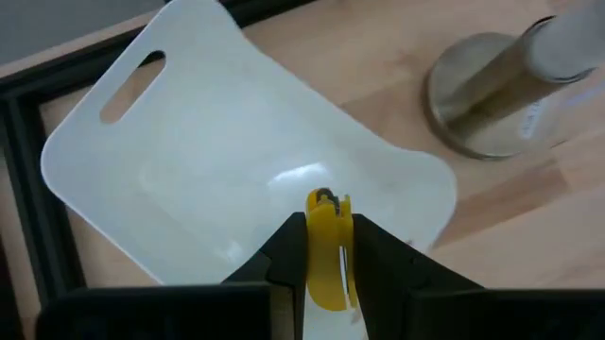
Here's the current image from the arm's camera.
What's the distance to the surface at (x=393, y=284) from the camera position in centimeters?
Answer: 6.5 centimetres
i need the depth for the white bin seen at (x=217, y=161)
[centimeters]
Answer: 23.9 centimetres
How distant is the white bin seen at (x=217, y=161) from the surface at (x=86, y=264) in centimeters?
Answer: 13.0 centimetres
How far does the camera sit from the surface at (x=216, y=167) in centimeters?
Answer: 23.8 centimetres
